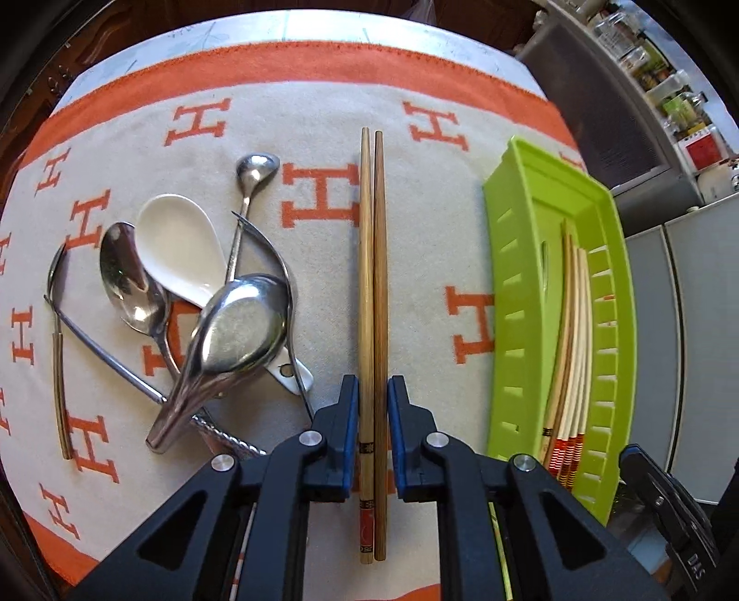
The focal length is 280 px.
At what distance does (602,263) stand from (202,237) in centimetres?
27.6

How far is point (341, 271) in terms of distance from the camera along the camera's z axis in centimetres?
14.8

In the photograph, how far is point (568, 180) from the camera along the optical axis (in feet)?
0.511

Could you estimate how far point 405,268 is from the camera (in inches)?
6.13

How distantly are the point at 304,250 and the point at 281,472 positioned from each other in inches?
4.36

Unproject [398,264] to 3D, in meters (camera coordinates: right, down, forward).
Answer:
(0.017, -0.027, 0.155)

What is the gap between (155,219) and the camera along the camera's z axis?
10.5cm

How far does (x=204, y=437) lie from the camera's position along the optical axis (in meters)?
0.120

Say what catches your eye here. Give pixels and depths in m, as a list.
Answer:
- green tray (517,295): 0.140 m
- large steel ladle spoon (235,324): 0.114 m
- white ceramic spoon (180,245): 0.116 m

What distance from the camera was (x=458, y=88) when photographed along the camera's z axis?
191 millimetres

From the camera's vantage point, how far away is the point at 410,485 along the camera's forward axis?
0.066m

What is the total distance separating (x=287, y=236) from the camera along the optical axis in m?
0.144

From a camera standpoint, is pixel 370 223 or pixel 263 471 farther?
pixel 370 223

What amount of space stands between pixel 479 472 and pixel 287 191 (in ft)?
0.522

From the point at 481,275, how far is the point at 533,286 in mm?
43

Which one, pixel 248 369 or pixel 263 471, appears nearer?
pixel 263 471

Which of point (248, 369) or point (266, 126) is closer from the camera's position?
point (248, 369)

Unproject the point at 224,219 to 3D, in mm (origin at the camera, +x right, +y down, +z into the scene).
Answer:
(-80, -53, 138)
